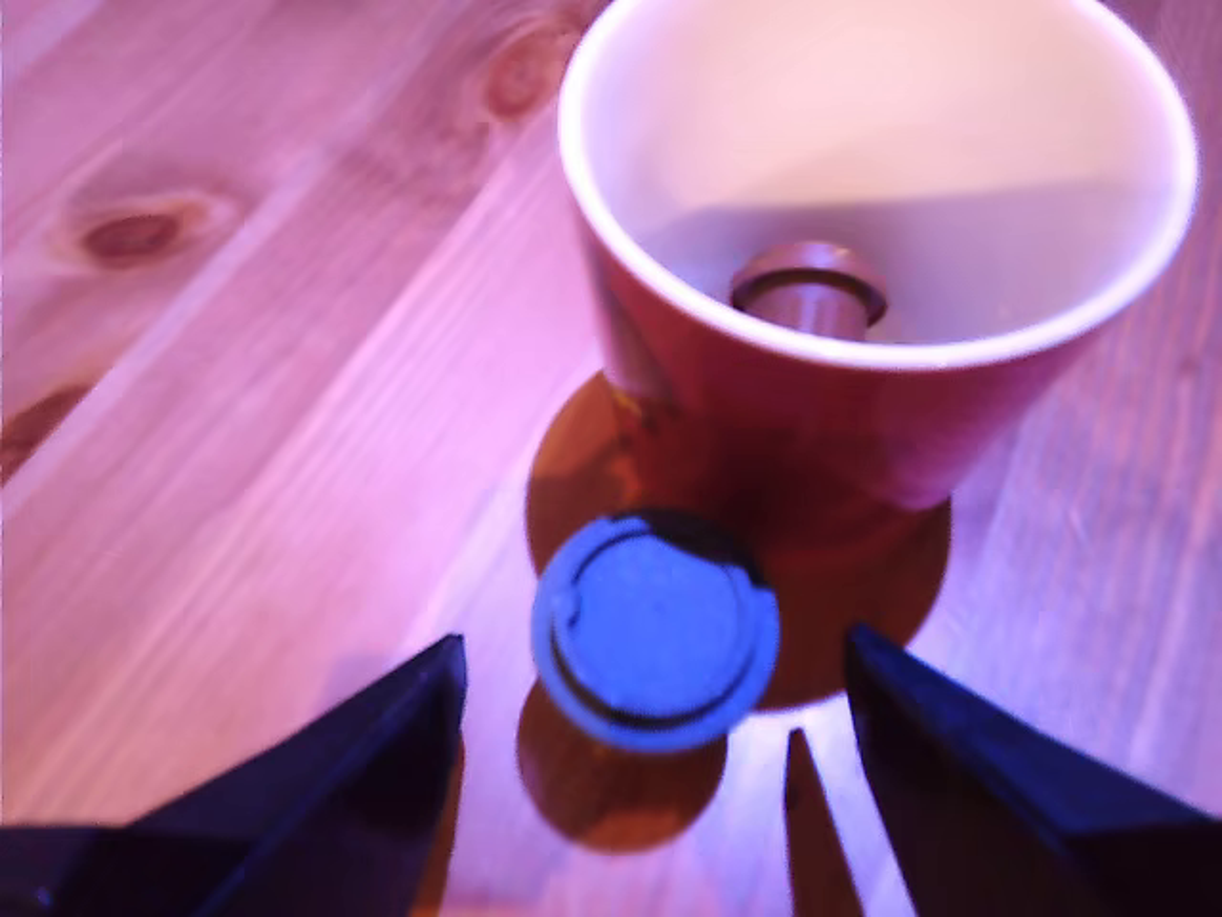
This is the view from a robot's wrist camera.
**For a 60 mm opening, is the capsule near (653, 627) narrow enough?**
Yes.

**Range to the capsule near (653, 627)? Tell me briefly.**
Depth: 124 mm.

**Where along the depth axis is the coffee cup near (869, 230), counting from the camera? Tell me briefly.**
172 mm from the camera.

